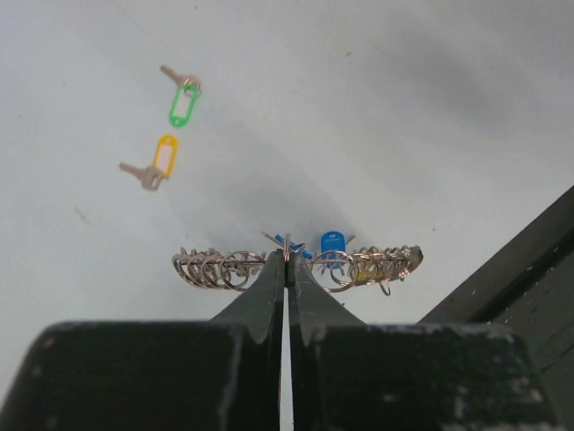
Q1. Please report the distance between the lens and the point at <451, 283>. Reply in plain English.
A1. That's 33.9cm.

Q2. Let me know the depth of the point at <172, 90>. Reply in plain English.
A2. I'd estimate 39.4cm.

Q3. Could you estimate how far the point at <268, 200> is from the camera? Reply in plain English.
A3. It's 36.7cm away.

